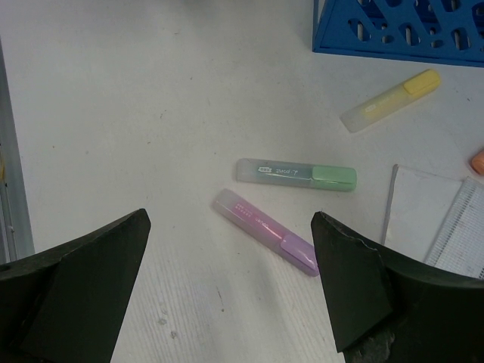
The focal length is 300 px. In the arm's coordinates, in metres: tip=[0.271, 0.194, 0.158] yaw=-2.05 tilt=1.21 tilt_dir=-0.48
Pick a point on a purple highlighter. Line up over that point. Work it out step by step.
Purple highlighter: at (274, 236)
Where the gripper would land: (232, 250)
Offset right in the picture ≈ 0.038 m
Offset up in the picture ≈ 0.012 m
Picture right, in the arm's axes = (cos(yaw), sin(yaw)) = (cos(-2.05), sin(-2.05)) = (-0.461, -0.887)
Picture up, in the arm's axes = (-sin(yaw), cos(yaw)) = (0.887, -0.461)
Move = offset right × picture right + offset up × picture up = 0.038 × (-0.461, -0.887) + 0.012 × (0.887, -0.461) = (-0.007, -0.039) m
New position = tip + move = (0.271, 0.194) + (-0.007, -0.039) = (0.264, 0.155) m
Distance to move = √((-0.007)² + (-0.039)²) = 0.040 m
Lined up before the move (within 0.02 m)? 0.040 ≥ 0.02, so no
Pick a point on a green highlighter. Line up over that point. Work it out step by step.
Green highlighter: at (252, 170)
Where the gripper would land: (232, 250)
Offset right in the picture ≈ 0.018 m
Offset up in the picture ≈ 0.076 m
Picture right, in the arm's axes = (cos(yaw), sin(yaw)) = (cos(-2.05), sin(-2.05)) = (-0.461, -0.887)
Picture up, in the arm's axes = (-sin(yaw), cos(yaw)) = (0.887, -0.461)
Move = offset right × picture right + offset up × picture up = 0.018 × (-0.461, -0.887) + 0.076 × (0.887, -0.461) = (0.059, -0.051) m
New position = tip + move = (0.271, 0.194) + (0.059, -0.051) = (0.330, 0.143) m
Distance to move = √(0.059² + (-0.051)²) = 0.078 m
Lined up before the move (within 0.02 m)? 0.078 ≥ 0.02, so no
